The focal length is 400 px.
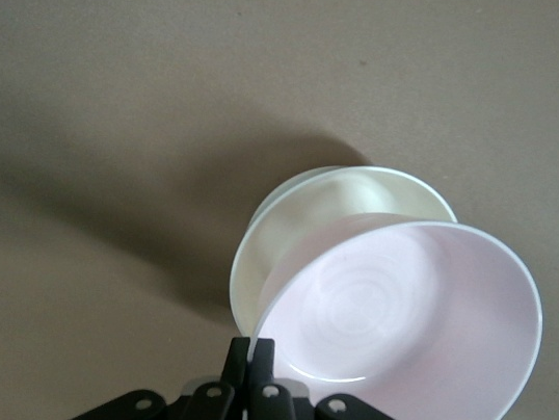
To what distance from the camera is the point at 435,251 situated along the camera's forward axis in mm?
172

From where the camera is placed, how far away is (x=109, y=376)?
0.240 m

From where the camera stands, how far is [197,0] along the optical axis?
0.182 metres

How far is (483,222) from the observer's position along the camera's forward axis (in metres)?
0.241

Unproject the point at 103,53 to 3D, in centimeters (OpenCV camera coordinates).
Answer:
(-7.9, -7.0, 18.3)

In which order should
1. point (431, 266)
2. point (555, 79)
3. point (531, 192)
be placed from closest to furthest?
1. point (431, 266)
2. point (555, 79)
3. point (531, 192)

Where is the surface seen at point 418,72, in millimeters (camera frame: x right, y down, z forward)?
(71, -70, 208)

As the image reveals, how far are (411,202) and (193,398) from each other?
0.506 feet

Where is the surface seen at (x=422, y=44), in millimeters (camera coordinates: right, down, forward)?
(71, -83, 204)

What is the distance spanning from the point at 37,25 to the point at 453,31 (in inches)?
7.63

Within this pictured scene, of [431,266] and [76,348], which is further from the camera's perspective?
[76,348]

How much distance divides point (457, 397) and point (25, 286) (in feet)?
0.725

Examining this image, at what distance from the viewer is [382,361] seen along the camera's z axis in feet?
0.621

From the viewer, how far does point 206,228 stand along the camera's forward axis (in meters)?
0.218

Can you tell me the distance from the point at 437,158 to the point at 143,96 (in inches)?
6.20

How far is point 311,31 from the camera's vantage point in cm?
19.4

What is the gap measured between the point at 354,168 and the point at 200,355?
5.73 inches

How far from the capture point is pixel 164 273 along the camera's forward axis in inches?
8.78

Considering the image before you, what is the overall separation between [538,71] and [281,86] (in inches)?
5.48

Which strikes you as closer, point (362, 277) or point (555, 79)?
point (362, 277)

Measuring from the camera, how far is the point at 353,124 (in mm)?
212

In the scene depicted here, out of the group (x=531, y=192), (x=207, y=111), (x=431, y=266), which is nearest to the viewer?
(x=431, y=266)

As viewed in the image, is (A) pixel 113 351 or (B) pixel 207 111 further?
(A) pixel 113 351
